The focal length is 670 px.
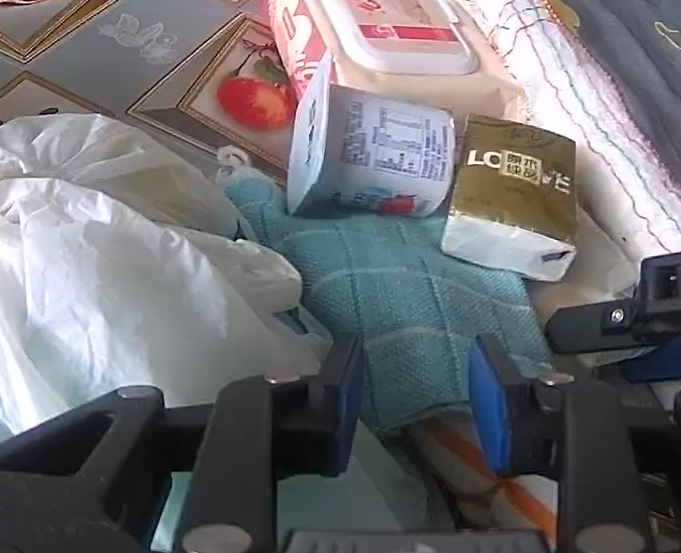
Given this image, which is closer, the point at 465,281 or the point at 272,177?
the point at 465,281

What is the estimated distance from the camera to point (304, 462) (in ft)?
0.338

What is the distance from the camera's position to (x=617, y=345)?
223 millimetres

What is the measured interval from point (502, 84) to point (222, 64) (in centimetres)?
16.3

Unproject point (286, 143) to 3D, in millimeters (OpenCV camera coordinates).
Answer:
(-29, -69, 345)

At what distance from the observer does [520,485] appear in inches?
8.26

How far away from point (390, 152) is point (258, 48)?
6.77 inches

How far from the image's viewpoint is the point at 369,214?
0.275 metres

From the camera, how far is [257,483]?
77mm

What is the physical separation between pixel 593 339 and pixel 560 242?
0.151 feet

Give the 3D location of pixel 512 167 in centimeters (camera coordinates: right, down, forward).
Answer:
(7.3, -4.6, 27.4)

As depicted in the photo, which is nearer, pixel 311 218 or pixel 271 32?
pixel 311 218

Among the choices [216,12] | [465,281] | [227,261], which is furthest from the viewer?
[216,12]

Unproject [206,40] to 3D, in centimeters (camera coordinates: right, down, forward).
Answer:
(-8.5, -14.3, 38.9)

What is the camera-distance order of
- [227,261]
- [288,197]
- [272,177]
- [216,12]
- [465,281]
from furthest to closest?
[216,12] > [272,177] > [288,197] > [465,281] > [227,261]

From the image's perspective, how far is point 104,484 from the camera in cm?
7.5

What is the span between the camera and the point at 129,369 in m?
0.126

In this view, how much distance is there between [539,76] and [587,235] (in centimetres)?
10.3

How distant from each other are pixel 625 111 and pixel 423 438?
21.3 centimetres

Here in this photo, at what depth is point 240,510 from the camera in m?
0.071

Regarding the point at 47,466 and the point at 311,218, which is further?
the point at 311,218

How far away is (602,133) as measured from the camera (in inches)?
12.51

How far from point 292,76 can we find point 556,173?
0.514ft
